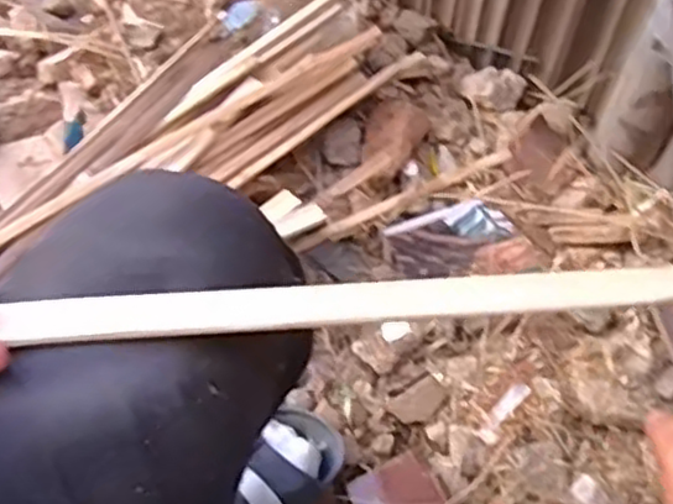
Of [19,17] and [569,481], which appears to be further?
[19,17]

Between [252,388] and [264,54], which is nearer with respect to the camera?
[252,388]

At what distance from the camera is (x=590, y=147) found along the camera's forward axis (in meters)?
0.946

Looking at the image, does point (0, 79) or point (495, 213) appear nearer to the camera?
point (495, 213)

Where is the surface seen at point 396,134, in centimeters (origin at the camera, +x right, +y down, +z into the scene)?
(6.8, -13.4, 92.3)

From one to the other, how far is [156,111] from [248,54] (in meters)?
0.117

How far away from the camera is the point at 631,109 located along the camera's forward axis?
2.802ft

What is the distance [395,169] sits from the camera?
0.914 metres

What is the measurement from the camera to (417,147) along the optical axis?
927mm

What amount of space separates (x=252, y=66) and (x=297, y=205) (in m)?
0.184

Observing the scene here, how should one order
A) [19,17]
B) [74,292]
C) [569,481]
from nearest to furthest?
[74,292], [569,481], [19,17]

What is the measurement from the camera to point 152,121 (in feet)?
2.914

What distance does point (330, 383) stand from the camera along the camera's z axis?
2.837 ft

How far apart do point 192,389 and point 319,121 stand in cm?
50.3

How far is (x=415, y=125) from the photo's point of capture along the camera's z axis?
925 millimetres

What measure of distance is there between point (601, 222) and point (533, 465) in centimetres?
26.6

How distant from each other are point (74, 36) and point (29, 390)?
0.674 meters

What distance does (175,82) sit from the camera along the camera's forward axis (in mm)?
898

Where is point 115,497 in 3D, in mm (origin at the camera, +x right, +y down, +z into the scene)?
(-113, 125, 438)

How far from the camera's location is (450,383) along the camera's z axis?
0.833 meters

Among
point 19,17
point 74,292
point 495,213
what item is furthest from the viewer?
point 19,17

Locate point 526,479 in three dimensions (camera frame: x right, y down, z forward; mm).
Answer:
(180, 216, 786)

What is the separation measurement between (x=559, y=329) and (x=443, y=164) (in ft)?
0.737
